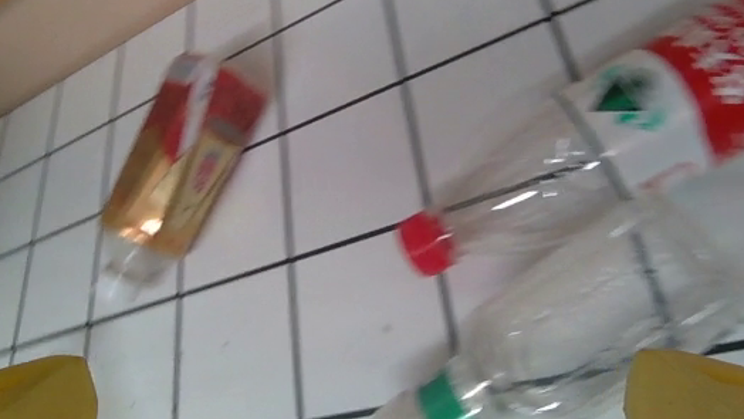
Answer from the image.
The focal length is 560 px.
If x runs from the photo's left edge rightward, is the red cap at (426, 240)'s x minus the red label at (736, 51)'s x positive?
no

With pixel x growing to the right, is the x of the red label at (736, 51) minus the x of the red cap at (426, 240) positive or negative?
positive

